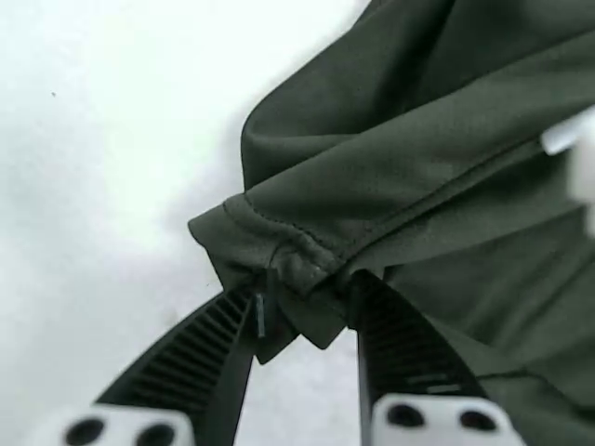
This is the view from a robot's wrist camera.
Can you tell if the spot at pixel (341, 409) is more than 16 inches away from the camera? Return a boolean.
False
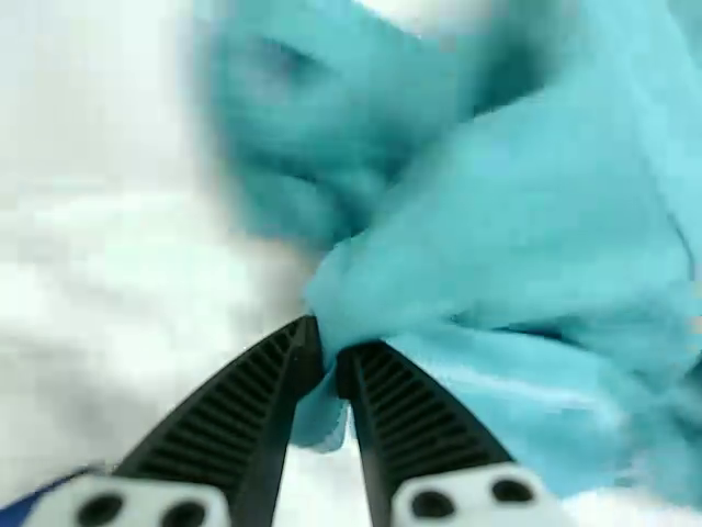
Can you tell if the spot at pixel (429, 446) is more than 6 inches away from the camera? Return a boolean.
False
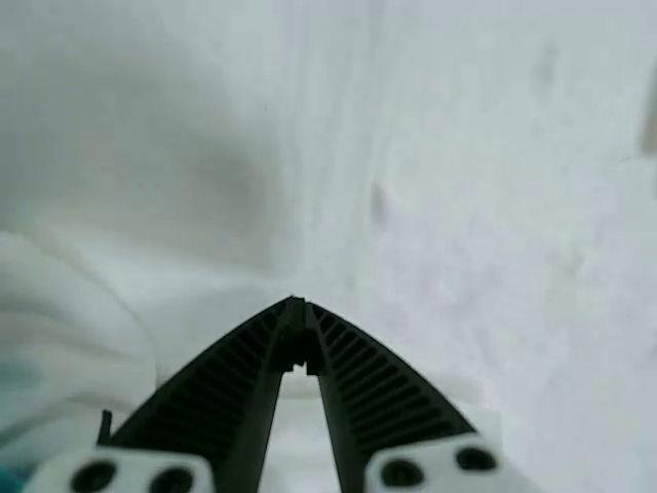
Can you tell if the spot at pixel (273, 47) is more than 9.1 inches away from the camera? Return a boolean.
False
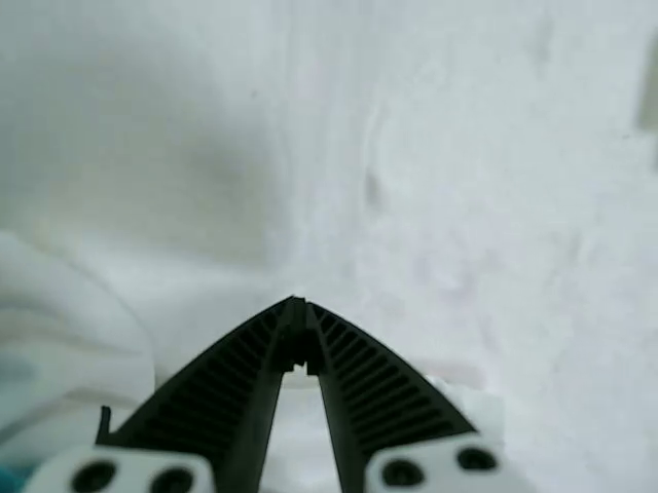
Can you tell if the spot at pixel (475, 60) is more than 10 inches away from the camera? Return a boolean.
False
